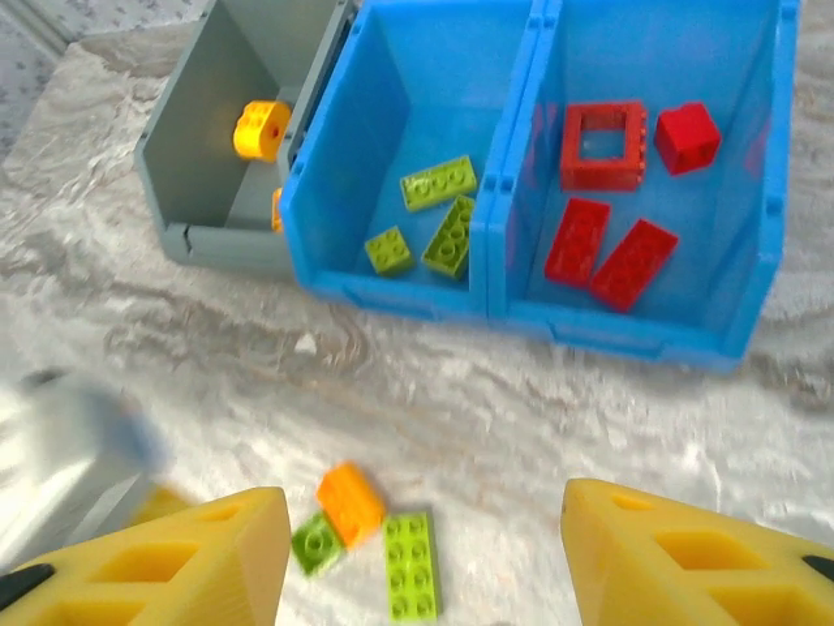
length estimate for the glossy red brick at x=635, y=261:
6.7 cm
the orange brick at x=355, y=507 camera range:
34.1 cm
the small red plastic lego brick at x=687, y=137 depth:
37.4 cm
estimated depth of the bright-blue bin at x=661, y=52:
37.0 cm
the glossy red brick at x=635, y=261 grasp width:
3.2 cm
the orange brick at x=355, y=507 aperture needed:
3.9 cm
